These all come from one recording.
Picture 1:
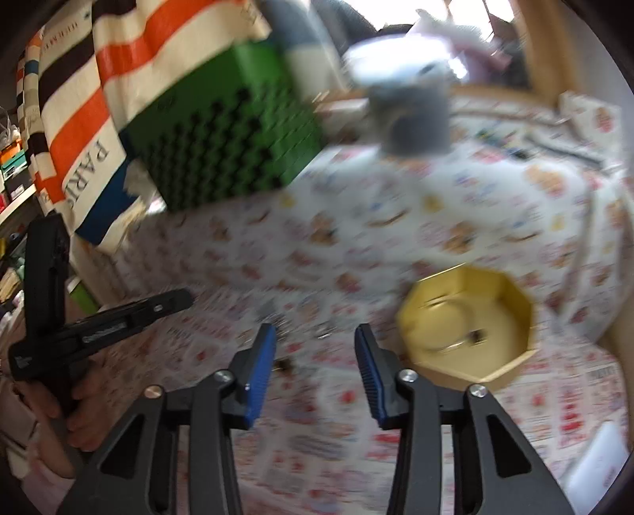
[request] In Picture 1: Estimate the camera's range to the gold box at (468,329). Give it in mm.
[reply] 186
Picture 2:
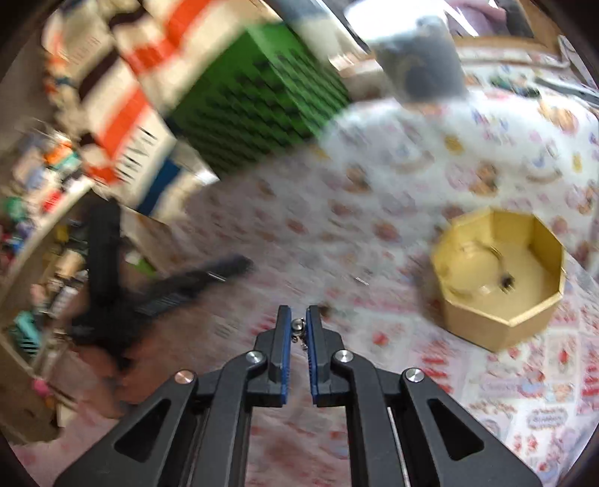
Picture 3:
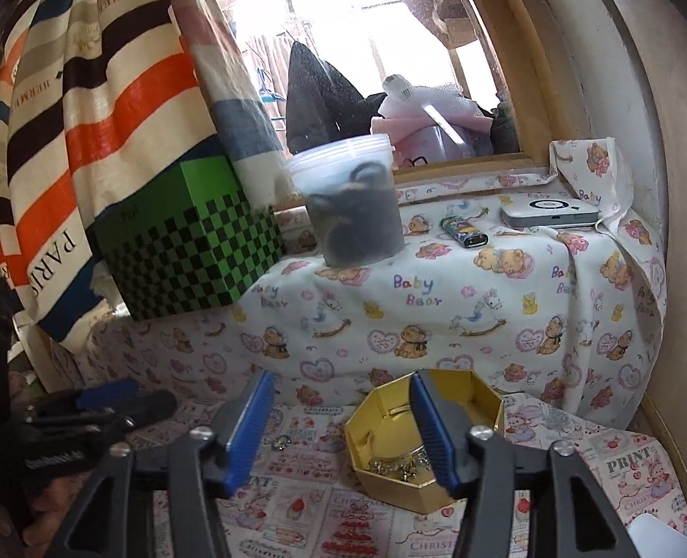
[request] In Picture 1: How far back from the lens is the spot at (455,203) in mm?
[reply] 166
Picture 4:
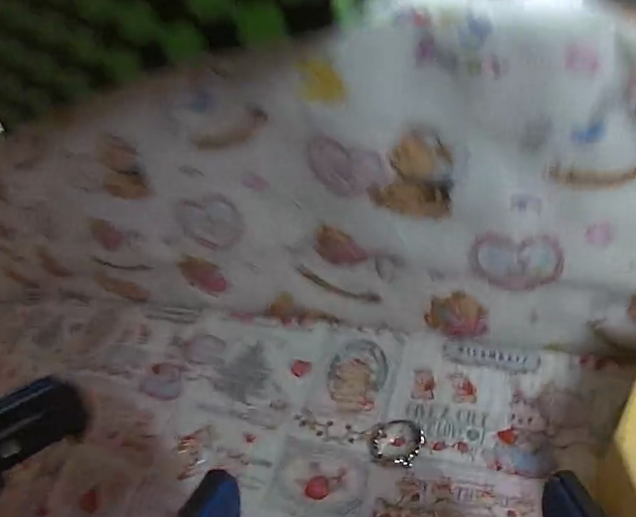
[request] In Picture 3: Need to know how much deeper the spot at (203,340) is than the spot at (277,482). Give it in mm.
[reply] 96
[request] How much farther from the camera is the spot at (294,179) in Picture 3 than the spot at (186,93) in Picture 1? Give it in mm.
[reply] 90
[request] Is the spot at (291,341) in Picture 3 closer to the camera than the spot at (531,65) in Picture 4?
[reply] No
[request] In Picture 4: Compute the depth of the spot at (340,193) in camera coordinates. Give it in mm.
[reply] 165
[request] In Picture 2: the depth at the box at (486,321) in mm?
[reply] 102
